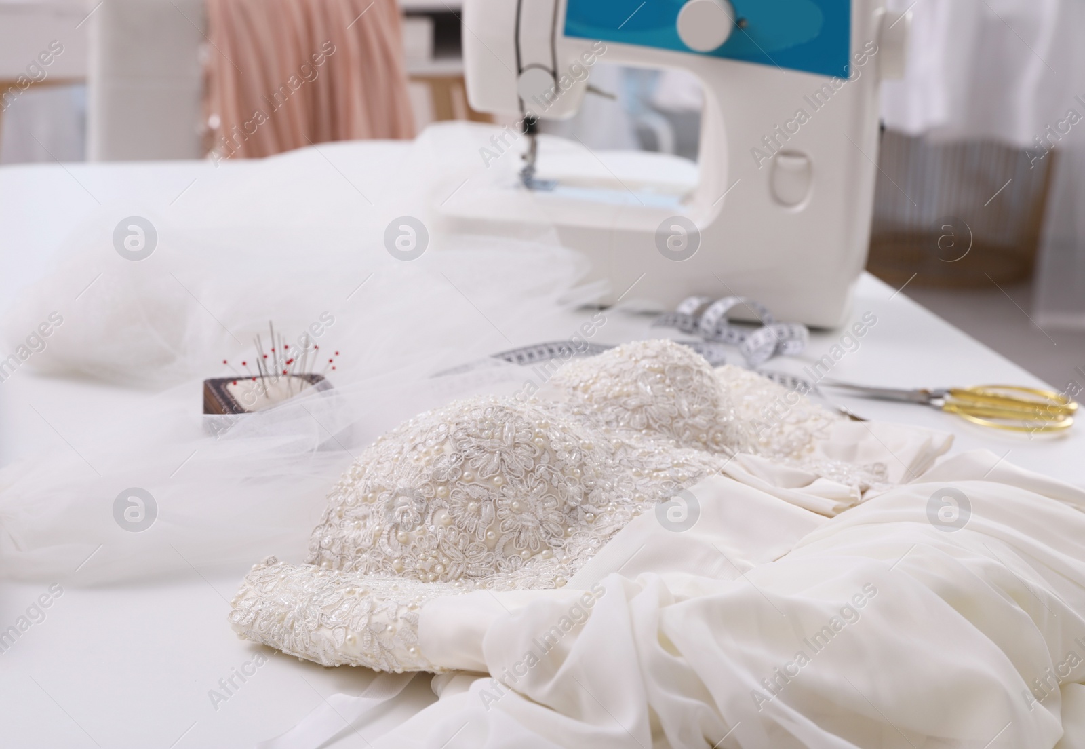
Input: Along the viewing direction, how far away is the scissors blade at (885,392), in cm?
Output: ~91.4 centimeters
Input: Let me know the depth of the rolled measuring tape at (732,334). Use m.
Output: ~1.022 meters
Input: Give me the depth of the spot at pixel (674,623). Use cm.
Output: ~60.8 centimeters
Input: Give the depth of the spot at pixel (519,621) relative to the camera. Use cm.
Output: ~61.3 centimeters
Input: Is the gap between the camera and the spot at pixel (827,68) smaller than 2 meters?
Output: yes
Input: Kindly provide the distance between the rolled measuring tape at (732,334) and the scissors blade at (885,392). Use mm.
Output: ~142 millimeters
